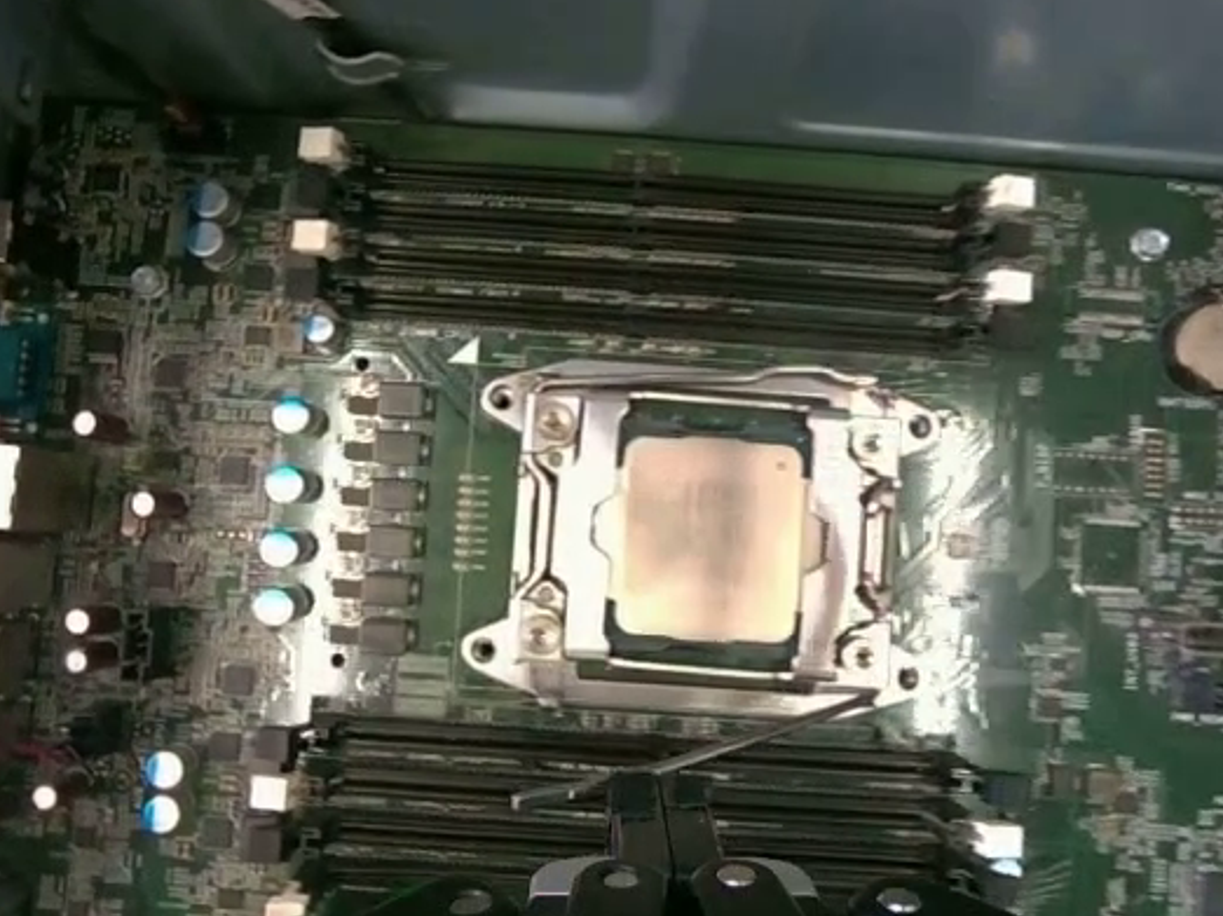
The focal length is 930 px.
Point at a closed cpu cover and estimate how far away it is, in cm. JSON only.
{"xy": [586, 443], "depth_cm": 20.2}
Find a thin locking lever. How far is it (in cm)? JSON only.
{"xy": [764, 734], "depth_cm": 20.2}
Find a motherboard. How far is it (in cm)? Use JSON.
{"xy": [1167, 591], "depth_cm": 20.8}
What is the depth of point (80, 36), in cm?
16.8
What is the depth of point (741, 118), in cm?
20.5
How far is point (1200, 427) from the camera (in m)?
0.211
